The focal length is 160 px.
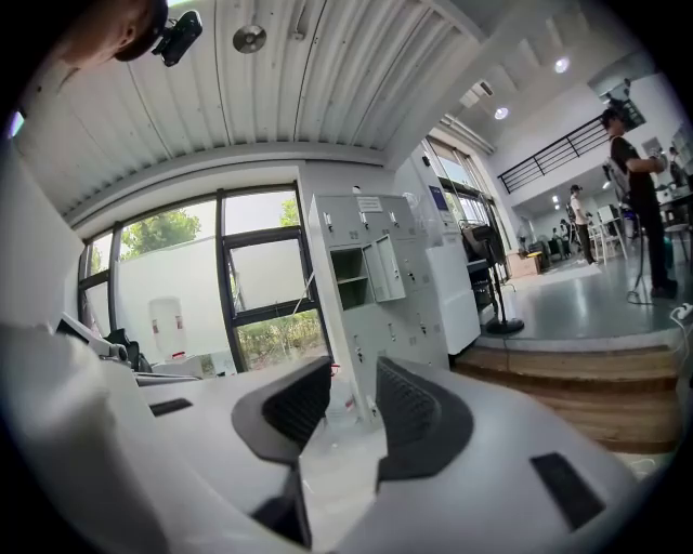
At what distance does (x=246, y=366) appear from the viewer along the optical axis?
4.610ft

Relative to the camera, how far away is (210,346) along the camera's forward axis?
1318 millimetres

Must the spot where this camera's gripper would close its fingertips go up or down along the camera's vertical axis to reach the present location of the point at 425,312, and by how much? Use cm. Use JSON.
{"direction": "down", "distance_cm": 23.8}

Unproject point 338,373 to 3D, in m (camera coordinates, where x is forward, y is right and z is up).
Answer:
(1.204, -0.095, -0.778)

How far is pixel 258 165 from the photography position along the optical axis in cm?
147.3

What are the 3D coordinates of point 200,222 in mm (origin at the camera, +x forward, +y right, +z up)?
(1461, -1738, 641)

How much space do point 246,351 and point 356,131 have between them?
2.854 meters

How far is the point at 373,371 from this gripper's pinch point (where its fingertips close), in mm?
1126

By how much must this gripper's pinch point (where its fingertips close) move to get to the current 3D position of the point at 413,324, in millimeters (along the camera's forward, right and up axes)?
(1110, 502, -316)

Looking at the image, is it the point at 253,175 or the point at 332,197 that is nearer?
the point at 332,197

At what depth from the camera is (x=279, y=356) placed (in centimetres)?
156.5

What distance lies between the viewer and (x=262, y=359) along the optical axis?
1502mm

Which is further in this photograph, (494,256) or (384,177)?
(384,177)

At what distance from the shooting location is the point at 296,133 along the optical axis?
4.801ft

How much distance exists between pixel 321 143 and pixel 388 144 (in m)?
0.951

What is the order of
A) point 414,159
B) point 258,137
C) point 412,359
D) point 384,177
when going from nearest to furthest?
point 412,359, point 258,137, point 384,177, point 414,159

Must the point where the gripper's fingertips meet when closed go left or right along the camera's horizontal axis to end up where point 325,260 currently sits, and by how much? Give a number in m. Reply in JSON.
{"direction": "left", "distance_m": 0.167}

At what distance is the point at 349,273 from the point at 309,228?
0.604m

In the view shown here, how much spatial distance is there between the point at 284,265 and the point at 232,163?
1325 mm

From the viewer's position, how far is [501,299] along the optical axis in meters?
1.325

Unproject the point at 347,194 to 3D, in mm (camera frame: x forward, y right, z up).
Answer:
(1252, -25, 680)

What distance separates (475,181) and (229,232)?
6.077 m

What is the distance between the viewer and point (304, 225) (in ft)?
5.835

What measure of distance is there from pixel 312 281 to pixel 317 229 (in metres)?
0.672

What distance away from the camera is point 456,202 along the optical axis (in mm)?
3021

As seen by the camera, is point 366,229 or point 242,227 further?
point 242,227

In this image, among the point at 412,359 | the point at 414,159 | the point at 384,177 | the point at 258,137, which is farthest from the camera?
the point at 414,159
